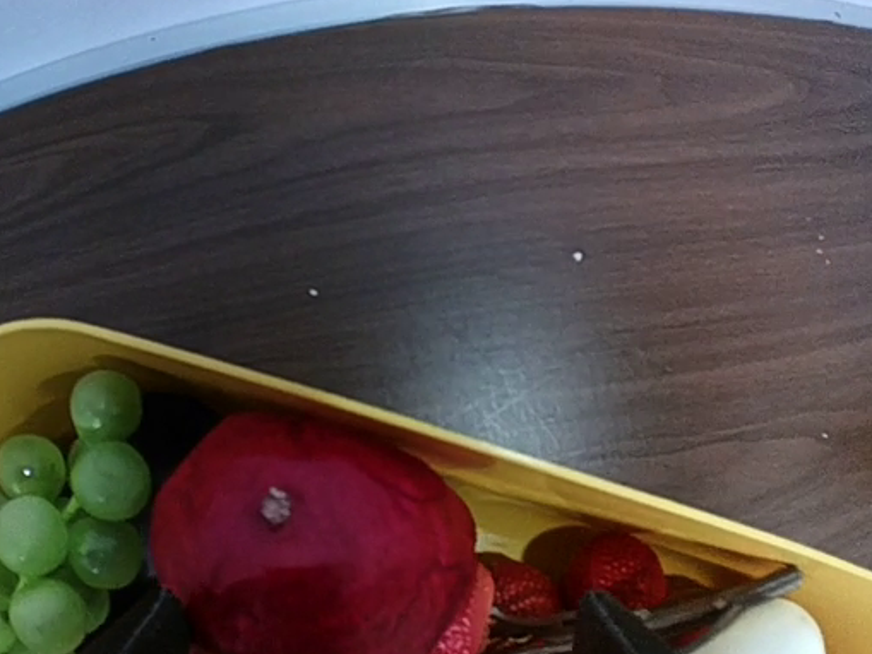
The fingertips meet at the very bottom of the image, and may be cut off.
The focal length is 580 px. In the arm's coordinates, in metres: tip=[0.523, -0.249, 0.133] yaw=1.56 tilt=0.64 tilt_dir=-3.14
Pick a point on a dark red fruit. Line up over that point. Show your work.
Dark red fruit: at (312, 545)
Spot straight below the gripper: (380, 626)
Gap right in the picture ≈ -0.012 m
Gap up in the picture ≈ 0.015 m
Picture right, in the arm's axes = (cos(yaw), sin(yaw)) = (cos(1.56), sin(1.56)) = (0.011, 1.000)
Picture up, in the arm's axes = (-sin(yaw), cos(yaw)) = (-1.000, 0.011)
Move = gap right × picture right + gap up × picture up = -0.012 × (0.011, 1.000) + 0.015 × (-1.000, 0.011) = (-0.015, -0.012) m
New position = tip + move = (0.523, -0.249) + (-0.015, -0.012) = (0.508, -0.261) m
Distance to move = √((-0.015)² + (-0.012)²) = 0.019 m
Lined up to begin with (within 0.02 m)? 0.019 < 0.02, so yes
